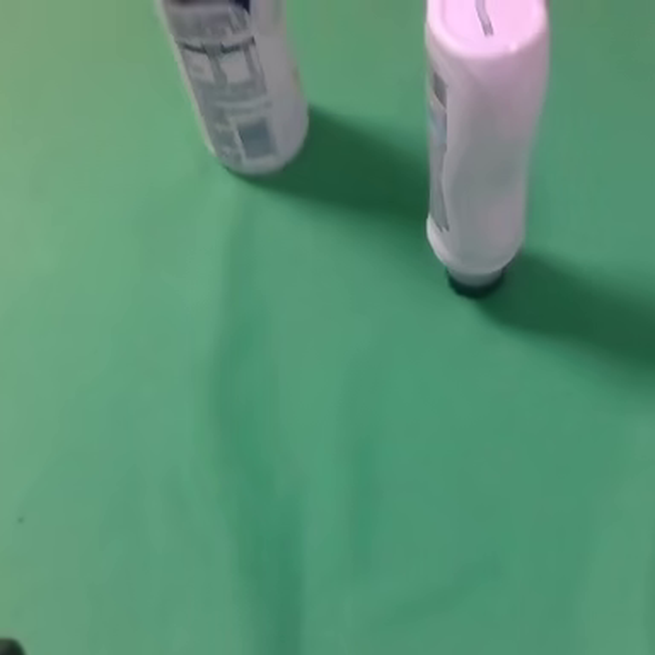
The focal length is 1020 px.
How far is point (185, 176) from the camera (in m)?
0.477
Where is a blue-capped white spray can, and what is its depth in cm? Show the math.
Position in the image: (234, 81)
Edges: (189, 92), (297, 69)
Size in pixels = sqrt((297 - 189)^2 + (92 - 69)^2) = 110 px
True size: about 4.6 cm
Distance from the camera = focal length * true size / size in pixels = 1020 * 4.6 / 110 = 42.7 cm
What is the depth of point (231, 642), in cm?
38.0
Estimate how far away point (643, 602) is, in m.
0.377
